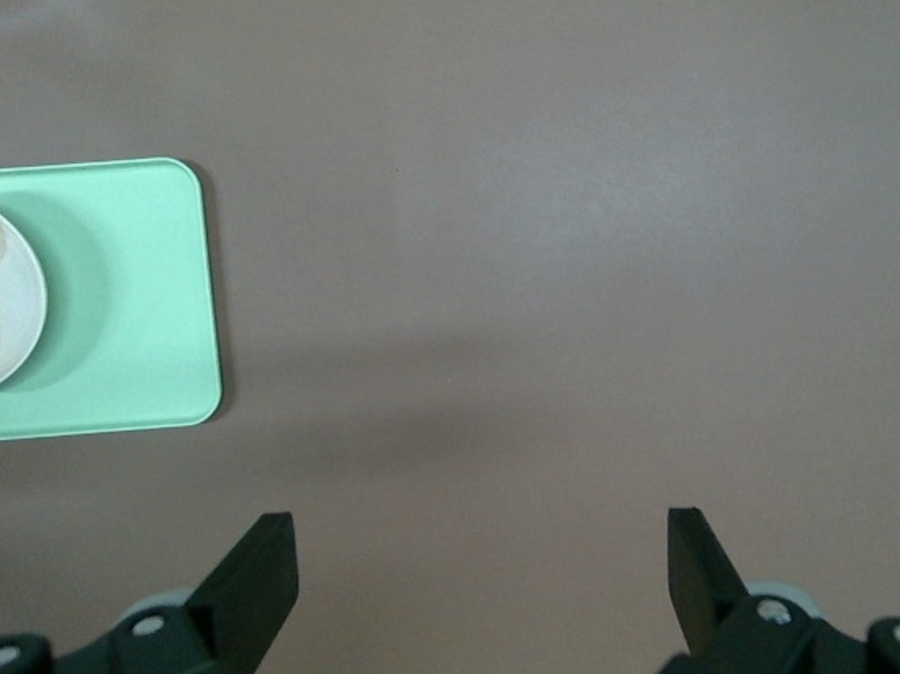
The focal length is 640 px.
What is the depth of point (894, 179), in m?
0.63
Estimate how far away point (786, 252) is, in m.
0.63
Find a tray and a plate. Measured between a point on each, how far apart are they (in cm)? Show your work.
Tray: at (125, 355), depth ≈ 62.5 cm
Plate: at (20, 277), depth ≈ 61.9 cm
Gap across the image ≈ 12.7 cm
Depth gap = 62.5 − 61.9 = 0.6 cm
Distance = √(gap across the image² + depth gap²) = √(12.7² + 0.6²) = 12.7 cm
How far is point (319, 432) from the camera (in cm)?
63.5
